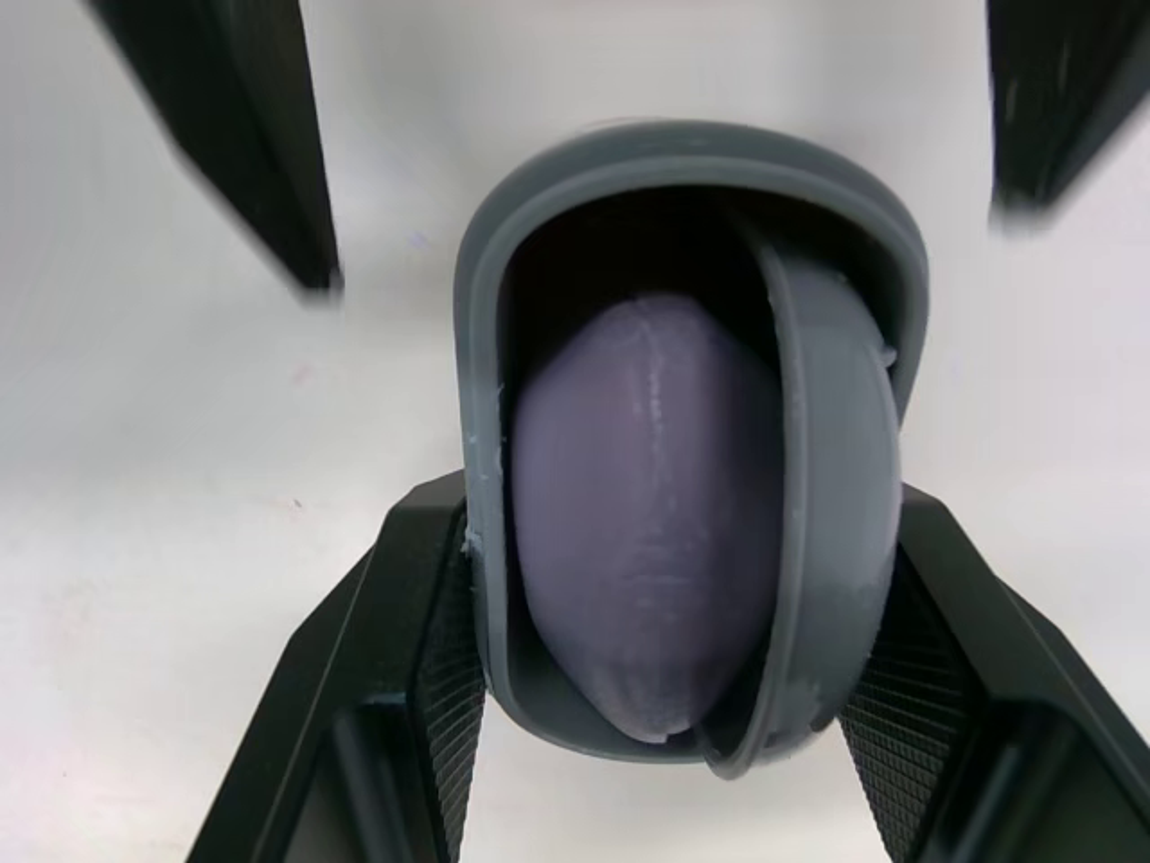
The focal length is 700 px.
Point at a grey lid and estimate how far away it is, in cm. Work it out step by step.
Position in the image: (760, 160)
Endpoints: (463, 411), (897, 475)
Apparent size = sqrt((897 - 463)**2 + (475 - 411)**2) = 439 px
Real size ~ 3.8 cm
Distance from the camera = focal length * real size / apparent size = 700 * 3.8 / 439 = 6.1 cm
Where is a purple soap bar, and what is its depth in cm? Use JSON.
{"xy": [649, 430], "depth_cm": 5.7}
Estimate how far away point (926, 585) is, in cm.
6.3
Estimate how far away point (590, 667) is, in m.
0.06
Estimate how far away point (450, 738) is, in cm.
6.4
